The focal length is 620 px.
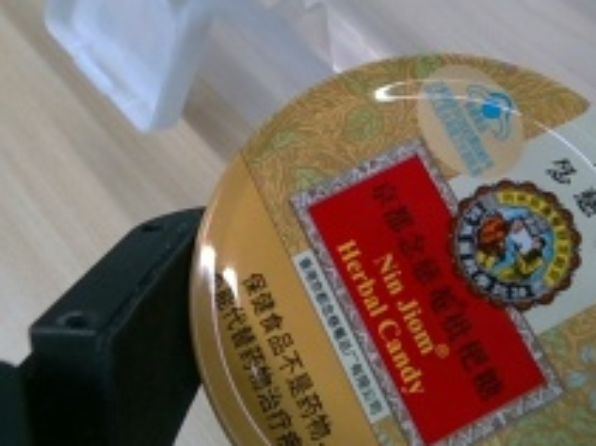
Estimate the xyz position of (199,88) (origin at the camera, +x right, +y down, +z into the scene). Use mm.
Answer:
(-43, -59, 275)

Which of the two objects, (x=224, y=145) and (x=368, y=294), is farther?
(x=224, y=145)

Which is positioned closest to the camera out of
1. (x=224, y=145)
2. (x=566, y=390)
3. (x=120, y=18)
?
(x=566, y=390)

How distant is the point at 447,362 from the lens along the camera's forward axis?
69mm

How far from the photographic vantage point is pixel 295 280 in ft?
0.244

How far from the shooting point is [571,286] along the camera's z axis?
6.9cm

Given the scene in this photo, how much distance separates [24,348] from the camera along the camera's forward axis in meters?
0.239

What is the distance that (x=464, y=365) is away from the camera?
0.069 metres

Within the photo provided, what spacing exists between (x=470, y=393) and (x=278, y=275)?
26mm

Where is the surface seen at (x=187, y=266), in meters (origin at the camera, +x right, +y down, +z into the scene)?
(-0.014, 0.006, 0.084)

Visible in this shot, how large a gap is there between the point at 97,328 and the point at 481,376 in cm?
4.2

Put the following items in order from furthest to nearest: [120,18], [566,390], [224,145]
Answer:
[224,145] > [120,18] > [566,390]

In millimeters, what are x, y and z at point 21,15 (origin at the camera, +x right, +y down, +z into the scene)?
(-131, -99, 304)

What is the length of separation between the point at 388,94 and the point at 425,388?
0.037 metres

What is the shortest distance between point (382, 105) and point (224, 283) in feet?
0.098

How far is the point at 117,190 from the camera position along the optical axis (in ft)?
0.854

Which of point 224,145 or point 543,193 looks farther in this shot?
point 224,145

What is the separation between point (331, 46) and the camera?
0.276 m

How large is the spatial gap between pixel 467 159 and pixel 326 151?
0.058 ft

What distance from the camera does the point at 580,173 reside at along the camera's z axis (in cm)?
7.2

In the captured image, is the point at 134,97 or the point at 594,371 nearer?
the point at 594,371

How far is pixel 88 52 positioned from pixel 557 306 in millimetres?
196

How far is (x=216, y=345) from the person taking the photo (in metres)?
0.074
